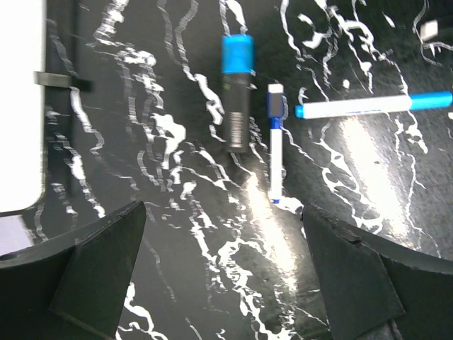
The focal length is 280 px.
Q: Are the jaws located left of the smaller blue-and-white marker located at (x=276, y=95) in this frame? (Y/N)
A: Y
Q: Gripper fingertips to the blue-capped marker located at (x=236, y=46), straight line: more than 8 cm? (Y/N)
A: Y
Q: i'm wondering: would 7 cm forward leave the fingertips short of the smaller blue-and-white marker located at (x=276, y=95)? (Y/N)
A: Y
